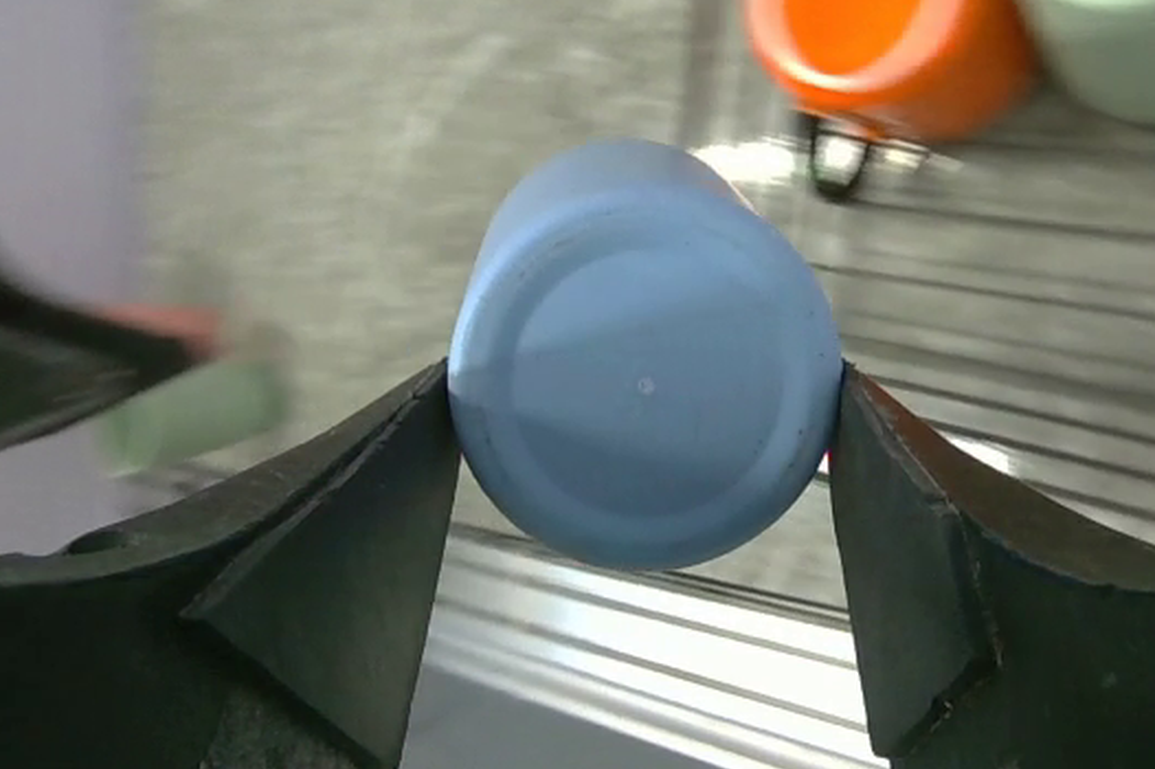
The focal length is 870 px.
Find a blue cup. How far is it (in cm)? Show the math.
Pixel: (644, 368)
Opposite edges: (499, 508), (768, 225)
Size in the image = √((768 − 499)² + (508 − 225)²) = 390 px
Real size ≈ 6.0 cm
Depth = focal length × real size / size in the image = 870 × 6.0 / 390 = 13.4 cm
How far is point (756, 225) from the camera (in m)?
0.128
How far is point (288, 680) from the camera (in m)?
0.083
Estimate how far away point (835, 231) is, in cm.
41.4
